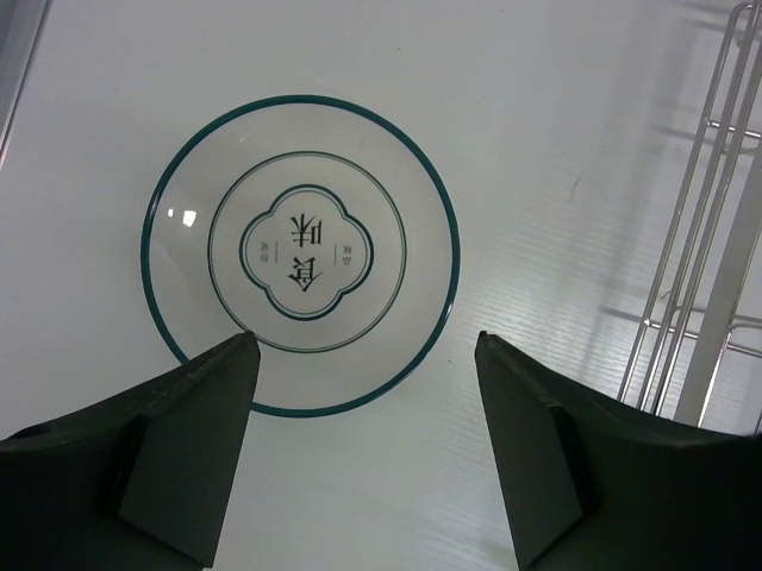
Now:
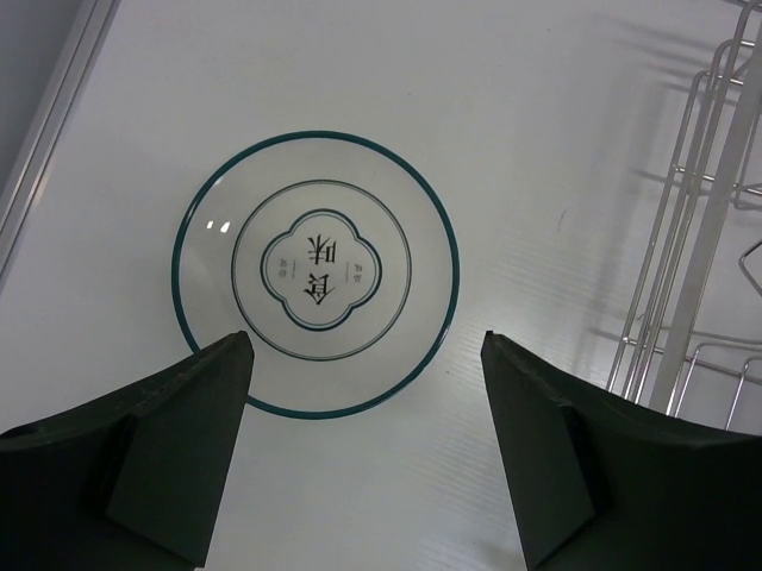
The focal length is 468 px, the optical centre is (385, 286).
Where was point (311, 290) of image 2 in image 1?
[296, 276]
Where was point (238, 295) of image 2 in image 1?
[217, 283]
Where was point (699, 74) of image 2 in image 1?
[737, 8]
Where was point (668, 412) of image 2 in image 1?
[695, 399]
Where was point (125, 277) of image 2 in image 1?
[95, 267]
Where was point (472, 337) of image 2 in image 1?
[476, 322]
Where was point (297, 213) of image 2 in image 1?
[278, 190]
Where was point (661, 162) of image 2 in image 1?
[689, 116]
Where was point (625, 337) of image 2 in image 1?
[646, 319]
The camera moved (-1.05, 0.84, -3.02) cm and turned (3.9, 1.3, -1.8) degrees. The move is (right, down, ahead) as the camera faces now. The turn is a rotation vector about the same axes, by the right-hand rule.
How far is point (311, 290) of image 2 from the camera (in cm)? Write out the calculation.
Match in image 1: (296, 276)
Lens distortion: small
Without the rotation = (296, 276) rotated by (-3.9, -1.3, 1.8) degrees = (285, 305)
Parallax in x = 285 - 311 = -26 px
Pixels from centre = 285 - 385 = -100 px
Depth = (focal length × move right - pixels from centre × move ahead) / parallax = (468 × (-1.05) - (-100) × (-3.02)) / (-26) = (-491.4 - 302) / (-26) = -793.4 / (-26) = 30.5 cm
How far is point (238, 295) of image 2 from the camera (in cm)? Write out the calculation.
Match in image 1: (217, 283)
Lens distortion: small
Without the rotation = (217, 283) rotated by (-3.9, -1.3, 1.8) degrees = (204, 309)
Parallax in x = 204 - 238 = -34 px
Pixels from centre = 204 - 385 = -181 px
Depth = (focal length × move right - pixels from centre × move ahead) / parallax = (468 × (-1.05) - (-181) × (-3.02)) / (-34) = (-491.4 - 546.62) / (-34) = -1038.02 / (-34) = 30.5 cm
